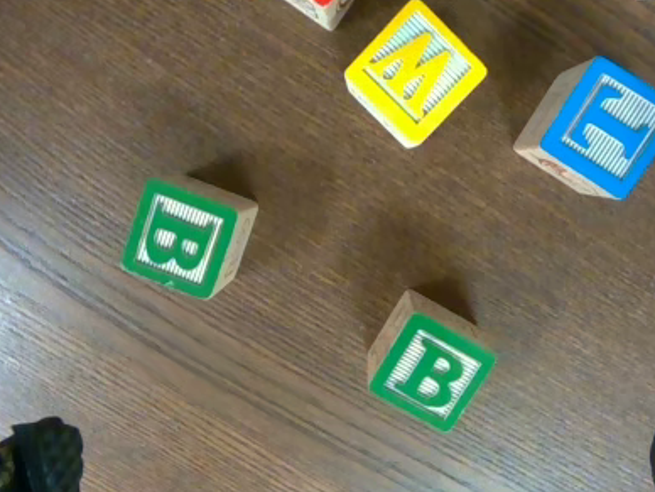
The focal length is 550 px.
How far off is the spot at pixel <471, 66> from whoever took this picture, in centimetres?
The distance from the camera to the spot at pixel <471, 66> is 15 centimetres.
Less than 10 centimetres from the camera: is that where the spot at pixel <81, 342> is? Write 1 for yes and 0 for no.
0
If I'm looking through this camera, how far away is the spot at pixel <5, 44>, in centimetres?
Measured from the camera, the spot at pixel <5, 44> is 20 centimetres away.
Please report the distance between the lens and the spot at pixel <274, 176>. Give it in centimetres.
The range from the camera to the spot at pixel <274, 176> is 19 centimetres.
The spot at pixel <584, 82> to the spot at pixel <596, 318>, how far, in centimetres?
Going straight from the spot at pixel <584, 82> to the spot at pixel <596, 318> covers 9 centimetres.
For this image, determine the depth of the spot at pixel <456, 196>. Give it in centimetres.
In this image, the depth of the spot at pixel <456, 196> is roughly 19 centimetres.
